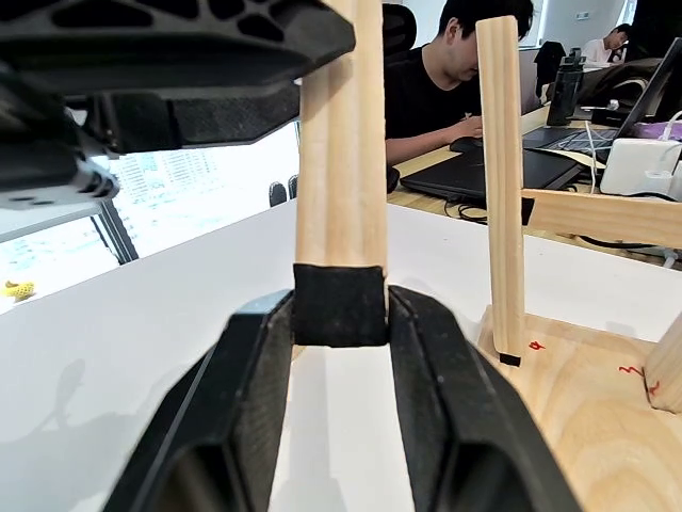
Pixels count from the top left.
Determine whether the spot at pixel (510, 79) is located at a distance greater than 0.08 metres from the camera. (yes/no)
yes
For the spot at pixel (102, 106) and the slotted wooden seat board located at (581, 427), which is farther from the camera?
the slotted wooden seat board located at (581, 427)
